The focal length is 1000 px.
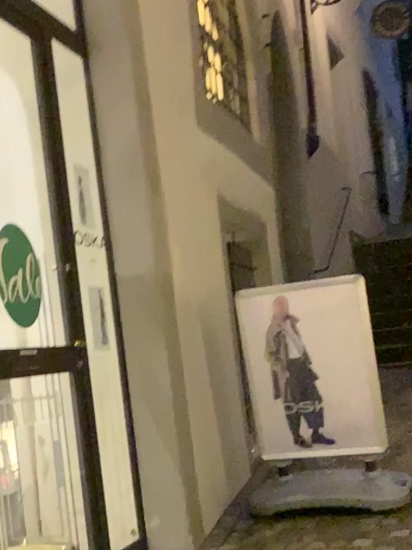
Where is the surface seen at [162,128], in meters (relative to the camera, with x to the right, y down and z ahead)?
(-0.22, -0.73, 5.01)

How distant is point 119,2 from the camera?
481 centimetres

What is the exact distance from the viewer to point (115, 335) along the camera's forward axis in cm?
453

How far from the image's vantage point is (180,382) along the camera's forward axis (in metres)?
4.71

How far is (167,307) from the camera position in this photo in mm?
4706

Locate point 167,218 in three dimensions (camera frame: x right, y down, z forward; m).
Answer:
(-0.19, -0.28, 4.86)

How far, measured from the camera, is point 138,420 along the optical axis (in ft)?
14.8

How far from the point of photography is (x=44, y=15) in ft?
13.6

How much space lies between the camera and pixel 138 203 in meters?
4.77

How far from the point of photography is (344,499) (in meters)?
4.93

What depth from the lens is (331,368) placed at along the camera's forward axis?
16.3 feet
